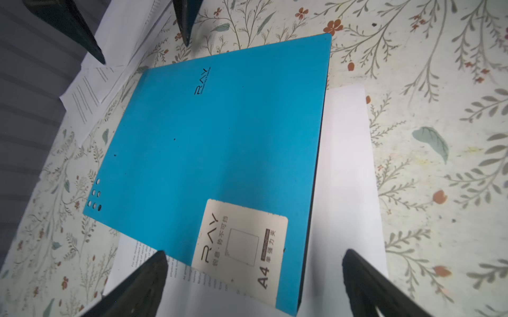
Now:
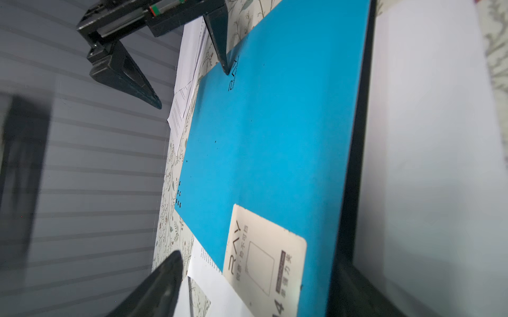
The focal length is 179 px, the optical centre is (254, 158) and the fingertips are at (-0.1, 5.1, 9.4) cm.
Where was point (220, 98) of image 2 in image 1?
[178, 97]
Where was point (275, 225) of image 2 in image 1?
[258, 211]
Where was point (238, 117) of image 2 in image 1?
[207, 120]
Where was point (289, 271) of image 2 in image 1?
[273, 242]
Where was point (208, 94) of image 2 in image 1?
[155, 88]
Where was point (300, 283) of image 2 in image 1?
[283, 248]
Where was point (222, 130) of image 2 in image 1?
[182, 128]
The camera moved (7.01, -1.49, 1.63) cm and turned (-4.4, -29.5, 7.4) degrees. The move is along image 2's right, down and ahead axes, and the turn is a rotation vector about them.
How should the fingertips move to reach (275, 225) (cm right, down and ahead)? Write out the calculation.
In image 1: (258, 211)
Lens distortion: small
Without the rotation = (258, 211) rotated by (4.4, 29.5, -7.4) degrees = (367, 196)
Disparity in x = 367 - 275 = 92 px
Pixels from centre = 367 - 254 = 113 px
Depth = (focal length * move right - pixels from centre * move ahead) / disparity = (179 * 7.01 - 113 * 1.63) / 92 = (1254.79 - 184.19) / 92 = 1070.6 / 92 = 11.6 cm
Right of the camera ≈ 1.4 cm
Down from the camera ≈ 4.1 cm
From the fingertips = (right, down, depth) - fingertips = (1.4, 4.1, 11.6) - (-0.1, 5.1, 9.4) = (1.5, -1.0, 2.2) cm
Between the fingers? no
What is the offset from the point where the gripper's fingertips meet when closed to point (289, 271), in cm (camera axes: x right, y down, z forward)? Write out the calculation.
In image 1: (273, 242)
Lens distortion: small
Without the rotation = (273, 242) rotated by (4.4, 29.5, -7.4) degrees = (392, 233)
Disparity in x = 392 - 289 = 103 px
Pixels from centre = 392 - 254 = 138 px
Depth = (focal length * move right - pixels from centre * move ahead) / disparity = (179 * 7.01 - 138 * 1.63) / 103 = (1254.79 - 224.94) / 103 = 1029.85 / 103 = 10.0 cm
Right of the camera ≈ 2.0 cm
Down from the camera ≈ 5.9 cm
From the fingertips = (right, down, depth) - fingertips = (2.0, 5.9, 10.0) - (-0.1, 5.1, 9.4) = (2.1, 0.8, 0.6) cm
Between the fingers? maybe
